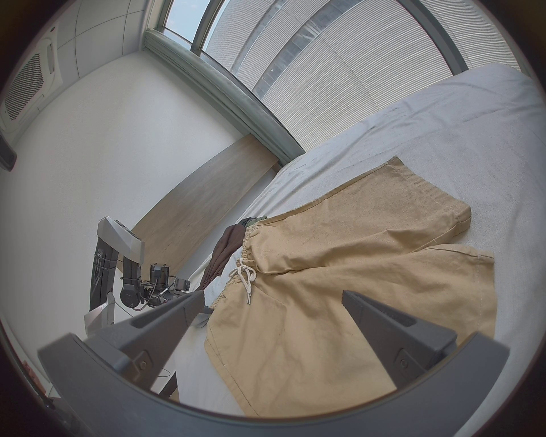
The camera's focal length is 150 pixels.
Measure how far pixel (261, 309) and pixel (292, 107) are from each other. (Unit: metres) Reply in plain English.
Answer: Pixel (261, 309) and pixel (292, 107) are 1.351 metres apart.
Measure the straight-line distance from pixel (304, 144) to pixel (360, 127). (Unit: metres) Reply in plain English.
Answer: The estimated distance from pixel (360, 127) to pixel (304, 144) is 0.623 metres.
closer to camera: pixel (276, 119) or pixel (360, 127)? Reply in plain English.
Answer: For pixel (276, 119) versus pixel (360, 127), closer to the camera is pixel (360, 127).
Could you estimate how far pixel (292, 107) is from the camera in metres? Reply in plain English.
Answer: From where the picture was taken, pixel (292, 107) is about 1.037 metres away.
Tell me the distance from the camera to pixel (304, 144). (Unit: metres) Reply in plain English.
Answer: The depth of pixel (304, 144) is 1.207 metres.
depth from camera for pixel (229, 96)
(Unit: metres) Reply in plain English.
Answer: Pixel (229, 96) is at a depth of 1.015 metres.
